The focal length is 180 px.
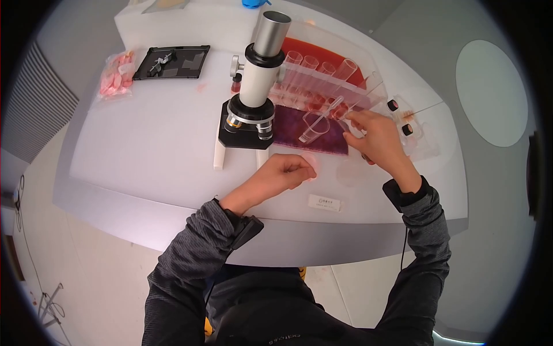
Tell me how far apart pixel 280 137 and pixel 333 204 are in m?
0.191

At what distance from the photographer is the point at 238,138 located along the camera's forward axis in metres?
0.263

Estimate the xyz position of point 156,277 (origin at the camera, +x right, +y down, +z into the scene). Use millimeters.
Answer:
(-182, 162, 204)

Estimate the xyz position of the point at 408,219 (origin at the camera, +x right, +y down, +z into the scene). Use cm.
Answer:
(25.2, 8.0, 24.6)

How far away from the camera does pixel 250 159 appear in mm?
367

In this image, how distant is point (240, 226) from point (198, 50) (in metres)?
0.471

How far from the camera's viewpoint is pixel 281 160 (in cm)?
28.4

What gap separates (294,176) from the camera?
274mm

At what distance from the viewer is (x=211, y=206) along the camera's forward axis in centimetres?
26.5

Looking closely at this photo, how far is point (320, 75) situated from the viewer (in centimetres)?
31.3

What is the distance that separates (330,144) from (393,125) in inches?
7.24

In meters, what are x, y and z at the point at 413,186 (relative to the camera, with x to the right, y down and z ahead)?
(0.236, 0.019, 0.222)

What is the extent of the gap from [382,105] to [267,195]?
1.291 feet

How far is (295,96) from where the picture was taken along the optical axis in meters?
0.394

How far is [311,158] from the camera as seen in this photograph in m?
0.401

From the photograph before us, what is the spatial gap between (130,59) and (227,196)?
0.508m

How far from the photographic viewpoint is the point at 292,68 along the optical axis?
0.303 meters
